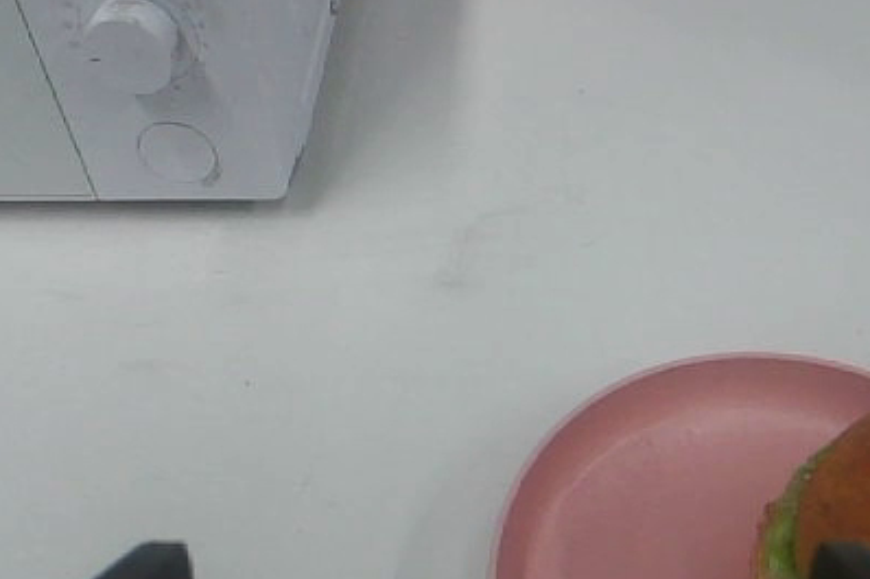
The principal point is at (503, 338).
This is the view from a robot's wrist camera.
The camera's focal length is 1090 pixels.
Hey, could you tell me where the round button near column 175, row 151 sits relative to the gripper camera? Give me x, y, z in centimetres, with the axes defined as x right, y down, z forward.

[-15.2, -8.5, 50.9]

